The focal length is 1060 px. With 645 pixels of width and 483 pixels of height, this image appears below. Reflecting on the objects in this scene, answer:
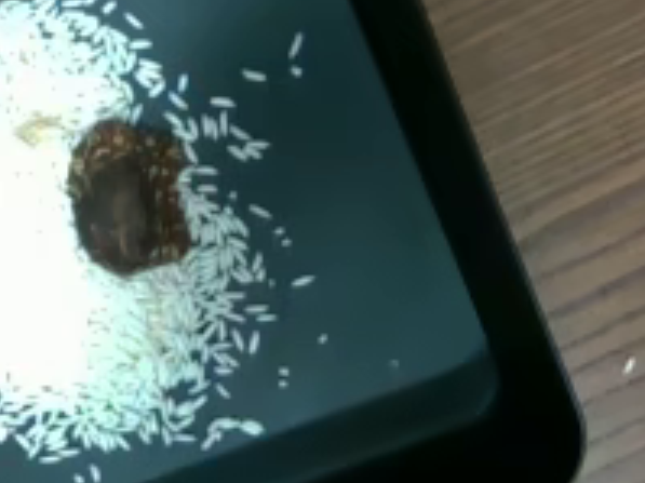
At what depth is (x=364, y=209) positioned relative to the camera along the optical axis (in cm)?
30.7

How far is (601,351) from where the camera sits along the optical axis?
1.084 ft

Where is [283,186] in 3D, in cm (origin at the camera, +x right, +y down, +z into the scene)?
(-1.2, -1.6, 30.1)

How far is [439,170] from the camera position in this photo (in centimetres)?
30.4

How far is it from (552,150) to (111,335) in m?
0.13

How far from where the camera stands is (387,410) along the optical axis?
0.33 m

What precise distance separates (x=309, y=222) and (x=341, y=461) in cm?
7.6

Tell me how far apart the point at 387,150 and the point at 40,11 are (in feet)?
0.34

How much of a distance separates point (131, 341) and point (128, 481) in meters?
0.05

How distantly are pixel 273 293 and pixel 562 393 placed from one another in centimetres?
8.0

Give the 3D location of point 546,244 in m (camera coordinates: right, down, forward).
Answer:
(0.060, 0.001, 0.319)

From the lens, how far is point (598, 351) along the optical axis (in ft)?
1.08

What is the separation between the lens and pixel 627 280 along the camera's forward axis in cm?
32.5

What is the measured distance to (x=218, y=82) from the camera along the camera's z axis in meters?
0.29

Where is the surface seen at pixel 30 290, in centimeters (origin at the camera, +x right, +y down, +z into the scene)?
(-8.5, 1.4, 29.9)

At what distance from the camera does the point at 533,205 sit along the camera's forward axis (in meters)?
0.32

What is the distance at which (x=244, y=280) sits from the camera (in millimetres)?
307

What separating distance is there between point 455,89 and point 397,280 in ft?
0.19
